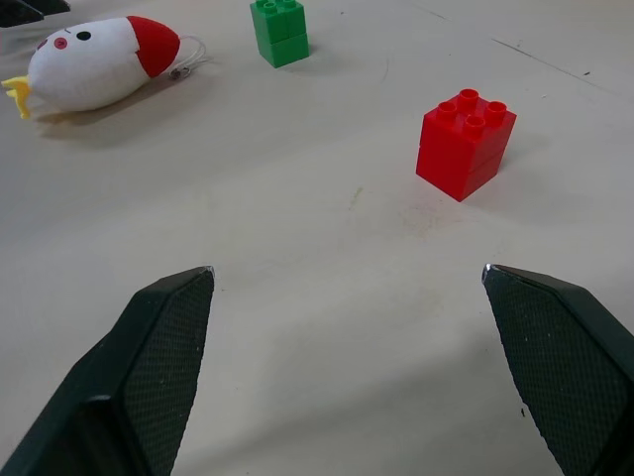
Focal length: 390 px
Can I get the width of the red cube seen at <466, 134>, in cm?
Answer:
4 cm or so.
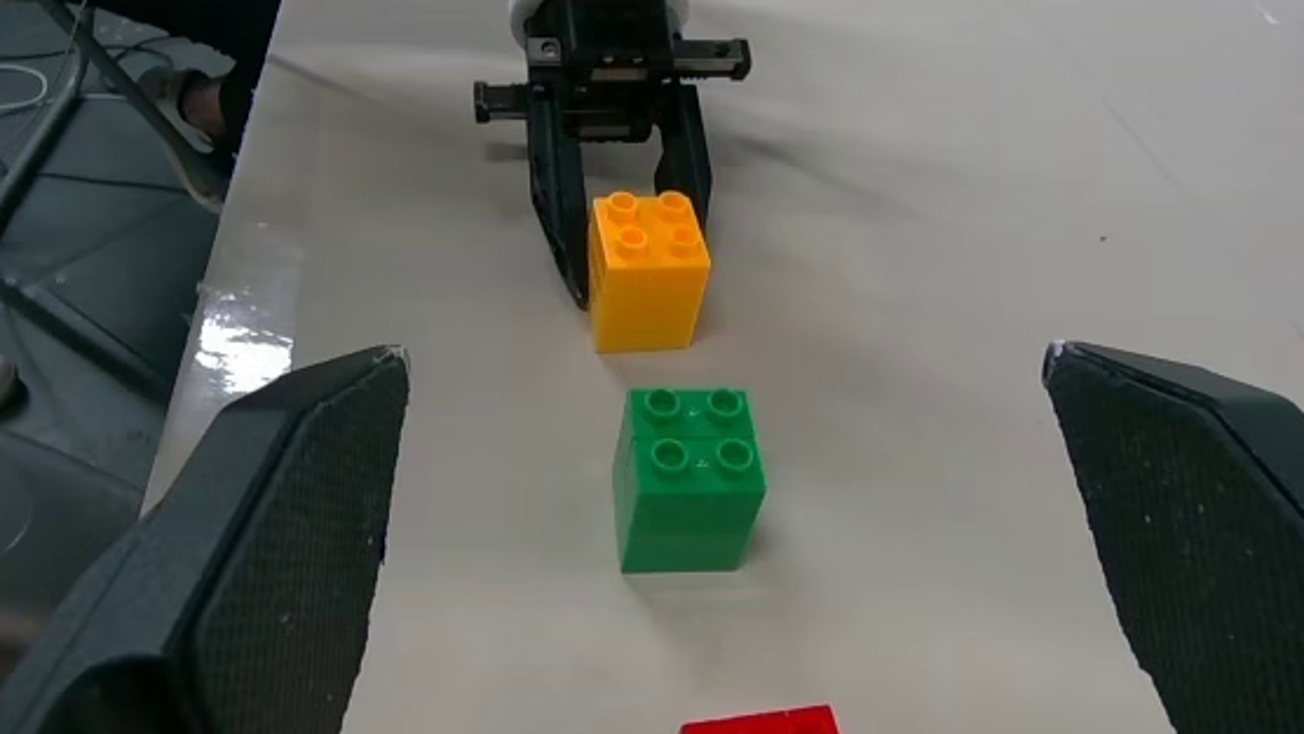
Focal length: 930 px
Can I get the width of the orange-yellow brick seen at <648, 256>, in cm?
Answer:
3 cm or so.
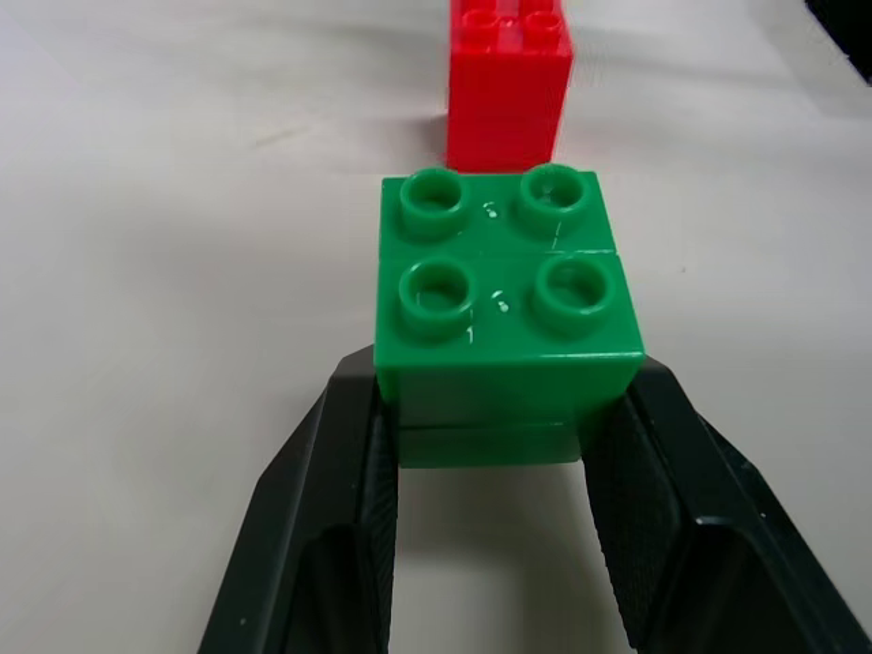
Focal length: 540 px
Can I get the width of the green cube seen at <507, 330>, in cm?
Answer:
3 cm or so.
